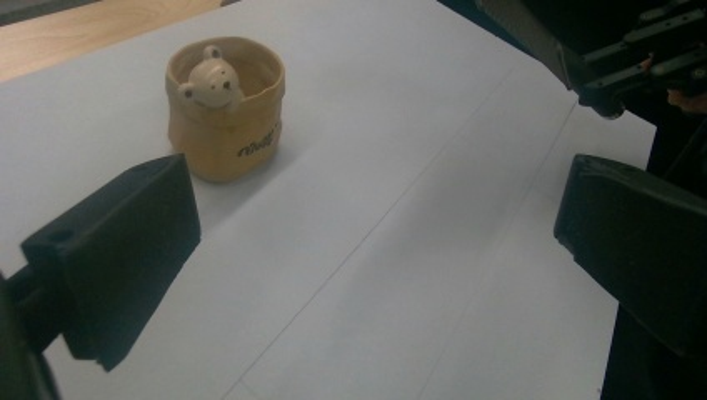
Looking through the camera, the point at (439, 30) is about 50.2 centimeters away.
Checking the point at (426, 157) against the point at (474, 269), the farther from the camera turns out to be the point at (426, 157).
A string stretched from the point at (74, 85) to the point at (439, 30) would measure 43.0 centimeters.
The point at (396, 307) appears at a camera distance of 25.8 centimeters.
